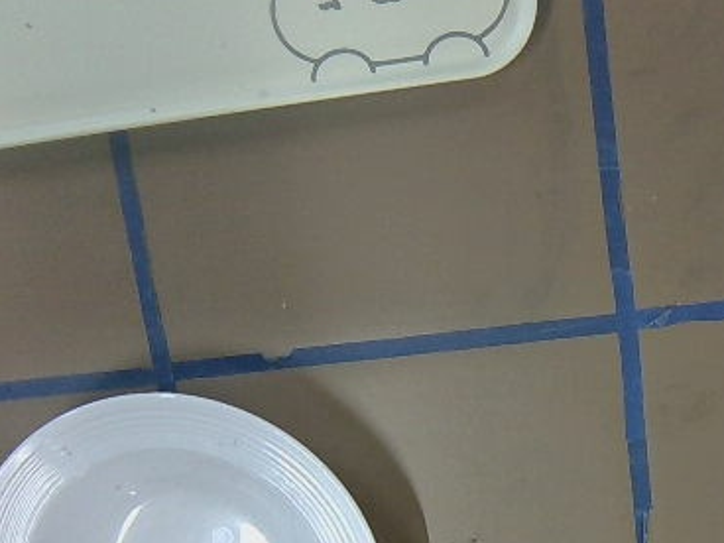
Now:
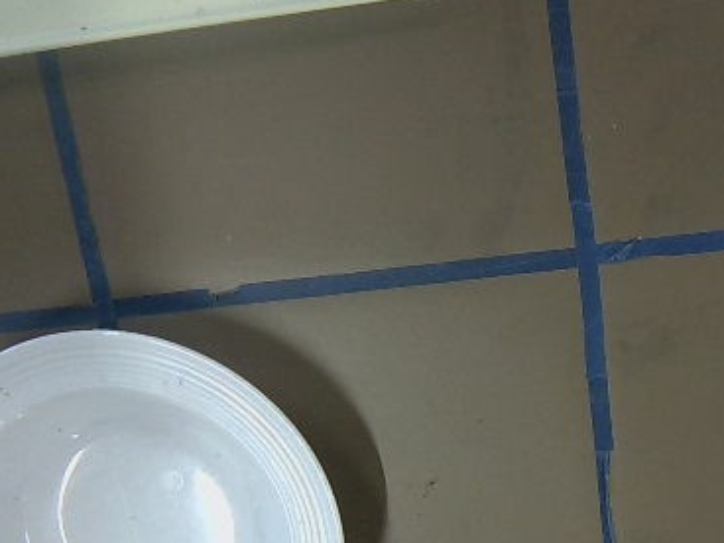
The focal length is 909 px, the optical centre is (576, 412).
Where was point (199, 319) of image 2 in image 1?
[254, 382]
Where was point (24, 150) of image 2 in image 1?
[94, 222]
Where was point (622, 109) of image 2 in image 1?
[662, 181]
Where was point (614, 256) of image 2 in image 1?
[654, 322]
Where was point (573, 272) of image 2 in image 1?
[613, 337]
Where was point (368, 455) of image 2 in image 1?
[413, 513]
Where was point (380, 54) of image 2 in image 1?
[431, 131]
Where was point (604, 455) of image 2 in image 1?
[644, 515]
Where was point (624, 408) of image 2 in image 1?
[663, 468]
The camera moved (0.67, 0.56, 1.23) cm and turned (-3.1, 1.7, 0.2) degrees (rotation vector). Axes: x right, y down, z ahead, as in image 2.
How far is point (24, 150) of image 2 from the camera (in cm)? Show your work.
Match in image 1: (94, 222)
Lens distortion: small
Corrected for the turn = (94, 222) rotated by (3.1, -1.7, -0.2) degrees = (52, 168)
Disparity in x = 52 - 24 = 28 px
Pixels from centre = 52 - 576 = -524 px
Depth = (focal length × move right - pixels from centre × move ahead) / disparity = (909 × 0.67 - (-524) × 1.23) / 28 = (609.03 - (-644.52)) / 28 = 1253.55 / 28 = 44.8 cm
